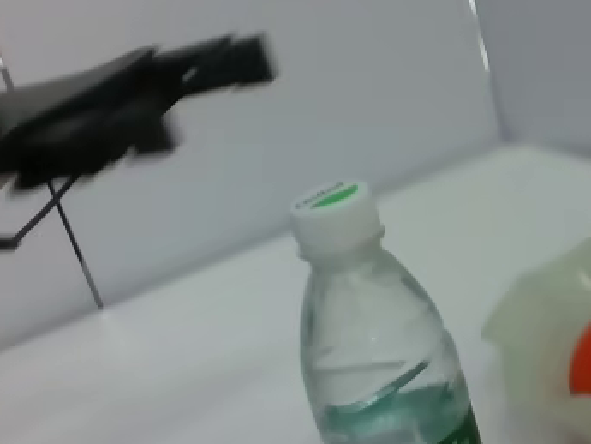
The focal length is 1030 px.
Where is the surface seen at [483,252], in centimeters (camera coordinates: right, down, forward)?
(13.8, 2.3, 75.0)

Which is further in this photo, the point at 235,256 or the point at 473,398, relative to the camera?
the point at 235,256

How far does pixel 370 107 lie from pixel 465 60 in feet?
0.329

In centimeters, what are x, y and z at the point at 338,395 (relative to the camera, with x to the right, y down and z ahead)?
(1.6, 6.3, 37.7)

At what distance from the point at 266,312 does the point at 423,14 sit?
0.320 meters

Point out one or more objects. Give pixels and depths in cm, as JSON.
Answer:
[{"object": "bottle", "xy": [398, 434], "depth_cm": 37.5}]

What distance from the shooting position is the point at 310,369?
1.271 feet

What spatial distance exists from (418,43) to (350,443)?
1.946 feet

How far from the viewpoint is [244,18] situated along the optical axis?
2.812ft

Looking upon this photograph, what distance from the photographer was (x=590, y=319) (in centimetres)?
54.2

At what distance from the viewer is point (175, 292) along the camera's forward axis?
0.864 metres

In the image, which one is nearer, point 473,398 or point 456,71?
point 473,398

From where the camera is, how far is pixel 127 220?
87.1cm

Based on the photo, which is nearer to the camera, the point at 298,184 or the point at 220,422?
the point at 220,422

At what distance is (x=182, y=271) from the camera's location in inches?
35.28

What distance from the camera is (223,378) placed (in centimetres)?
68.1

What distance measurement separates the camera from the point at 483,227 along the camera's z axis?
799mm

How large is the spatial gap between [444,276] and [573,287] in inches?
7.08
